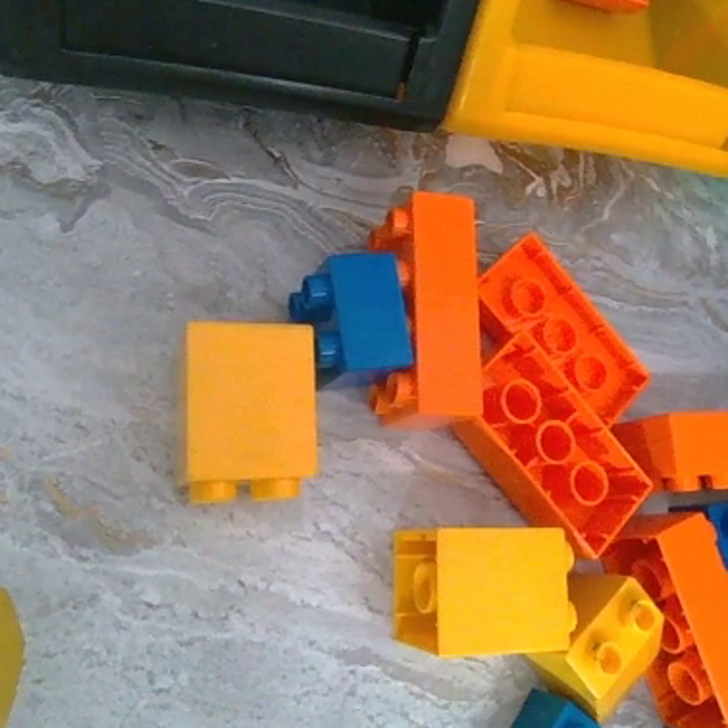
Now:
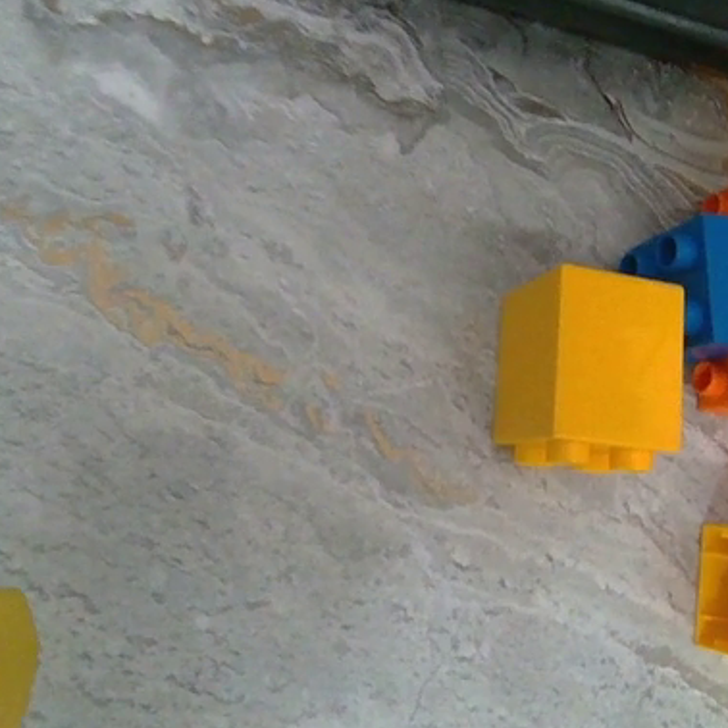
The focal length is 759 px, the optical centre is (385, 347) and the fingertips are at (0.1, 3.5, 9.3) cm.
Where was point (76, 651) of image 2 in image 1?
out of view
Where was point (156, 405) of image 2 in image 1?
out of view
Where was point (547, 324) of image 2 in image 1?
[184, 377]
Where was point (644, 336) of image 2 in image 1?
[274, 376]
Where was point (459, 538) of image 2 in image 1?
[148, 579]
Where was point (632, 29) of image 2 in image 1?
[259, 96]
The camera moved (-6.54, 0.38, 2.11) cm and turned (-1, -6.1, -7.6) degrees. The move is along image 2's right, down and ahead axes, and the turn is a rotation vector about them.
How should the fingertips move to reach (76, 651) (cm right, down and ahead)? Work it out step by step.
In image 1: out of view, so can't triangulate
Depth by eye ≈ 15.4 cm
Right of the camera = (x - centre x) × depth / focal length = (76 - 385) × 15.4 / 759 = -6.3 cm
Down from the camera = (y - centre y) × depth / focal length = (651 - 347) × 15.4 / 759 = 6.2 cm
Offset = (right, down, depth) - fingertips = (-6.3, 6.2, 15.4) - (0.1, 3.5, 9.3) = (-6.4, 2.7, 6.1) cm
Between the fingers? no
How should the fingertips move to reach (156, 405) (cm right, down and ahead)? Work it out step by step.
In image 1: out of view, so can't triangulate
Depth by eye ≈ 16.7 cm
Right of the camera = (x - centre x) × depth / focal length = (156 - 385) × 16.7 / 759 = -5.0 cm
Down from the camera = (y - centre y) × depth / focal length = (405 - 347) × 16.7 / 759 = 1.3 cm
Offset = (right, down, depth) - fingertips = (-5.0, 1.3, 16.7) - (0.1, 3.5, 9.3) = (-5.1, -2.2, 7.4) cm
Between the fingers? no
